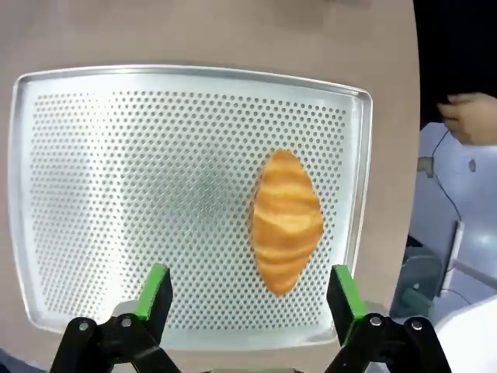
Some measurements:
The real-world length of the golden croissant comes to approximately 14.1 centimetres.
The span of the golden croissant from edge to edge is 6.6 centimetres.
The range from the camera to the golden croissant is 24.4 centimetres.
